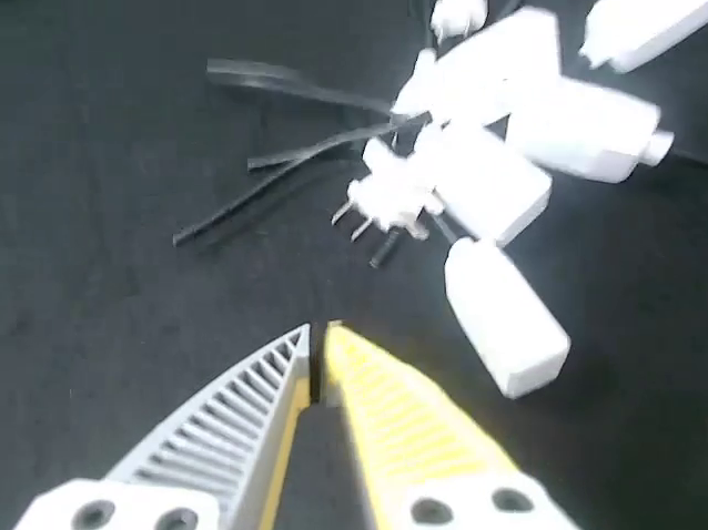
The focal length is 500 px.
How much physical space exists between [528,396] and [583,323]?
33 millimetres

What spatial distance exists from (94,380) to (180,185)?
0.325ft

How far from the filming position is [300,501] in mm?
188

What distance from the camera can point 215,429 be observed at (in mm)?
89

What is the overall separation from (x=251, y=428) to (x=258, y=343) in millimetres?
125

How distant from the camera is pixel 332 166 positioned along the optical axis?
232 millimetres

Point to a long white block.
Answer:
[507, 320]

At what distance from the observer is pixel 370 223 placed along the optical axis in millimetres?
218

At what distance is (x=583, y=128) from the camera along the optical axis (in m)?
0.188

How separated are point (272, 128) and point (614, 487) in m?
0.204

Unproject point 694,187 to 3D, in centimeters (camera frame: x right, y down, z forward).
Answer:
(12.7, -2.9, 19.2)

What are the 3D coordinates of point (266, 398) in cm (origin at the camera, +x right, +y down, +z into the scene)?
(-1.8, 2.7, 10.2)

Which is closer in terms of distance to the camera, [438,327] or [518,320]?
[518,320]

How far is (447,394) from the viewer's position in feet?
0.619

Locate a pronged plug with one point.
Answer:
[388,202]

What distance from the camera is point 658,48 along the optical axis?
0.674 ft

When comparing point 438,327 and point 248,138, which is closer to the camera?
point 438,327

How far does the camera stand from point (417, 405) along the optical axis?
0.319 feet

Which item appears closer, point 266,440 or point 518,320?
point 266,440
